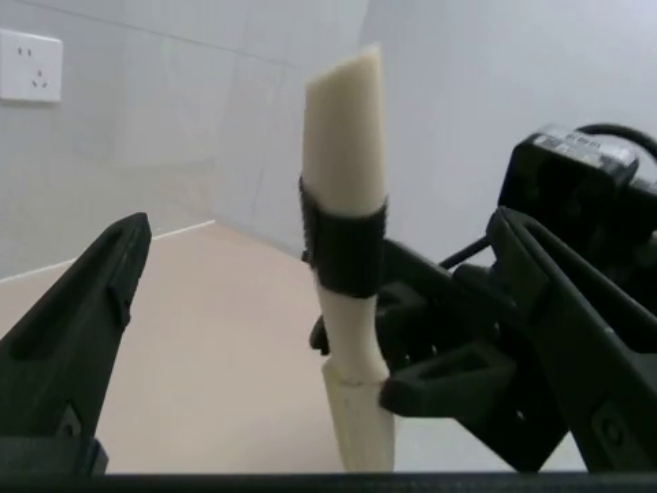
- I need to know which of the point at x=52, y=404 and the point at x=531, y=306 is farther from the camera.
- the point at x=531, y=306
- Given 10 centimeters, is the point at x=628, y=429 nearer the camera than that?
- yep
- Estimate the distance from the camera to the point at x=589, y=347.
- approximately 9.0 centimeters
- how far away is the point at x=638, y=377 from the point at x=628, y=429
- approximately 1.0 centimeters
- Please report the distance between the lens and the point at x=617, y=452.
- approximately 8.3 centimeters
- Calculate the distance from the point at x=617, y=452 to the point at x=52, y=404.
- approximately 9.8 centimeters
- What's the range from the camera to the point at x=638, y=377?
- approximately 7.7 centimeters
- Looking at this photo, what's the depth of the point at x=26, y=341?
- approximately 7.7 centimeters
